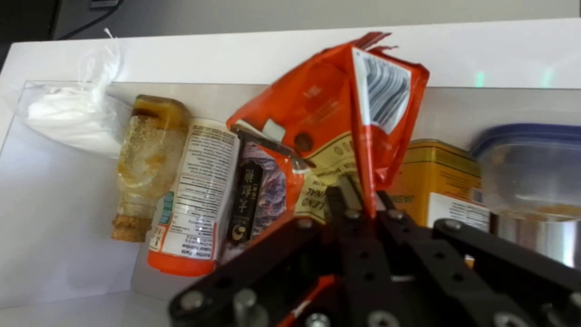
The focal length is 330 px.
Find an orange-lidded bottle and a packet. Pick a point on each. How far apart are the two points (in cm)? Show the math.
Orange-lidded bottle: pixel (195, 195), depth ≈ 29.6 cm
Packet: pixel (308, 104), depth ≈ 15.2 cm
Offset across the image ≈ 10.8 cm
Depth offset = 29.6 − 15.2 = 14.4 cm
Total distance = √(offset across the image² + depth offset²) = √(10.8² + 14.4²) = 18.0 cm
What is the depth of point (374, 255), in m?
0.098
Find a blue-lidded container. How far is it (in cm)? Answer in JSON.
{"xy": [531, 172], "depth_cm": 21.6}
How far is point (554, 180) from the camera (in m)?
0.209
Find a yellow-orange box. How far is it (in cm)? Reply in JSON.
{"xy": [437, 176], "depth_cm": 25.6}
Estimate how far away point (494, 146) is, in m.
0.229
